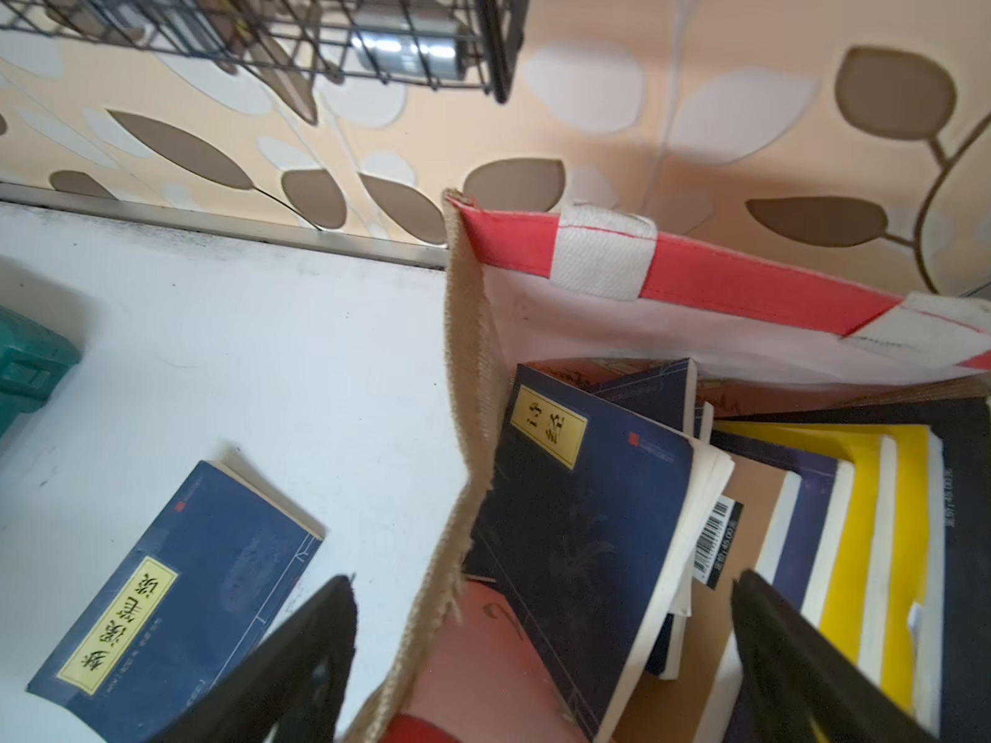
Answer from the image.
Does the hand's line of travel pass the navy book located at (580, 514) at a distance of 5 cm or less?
nope
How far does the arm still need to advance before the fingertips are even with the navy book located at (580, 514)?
roughly 12.4 cm
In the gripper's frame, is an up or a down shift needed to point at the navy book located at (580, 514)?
down
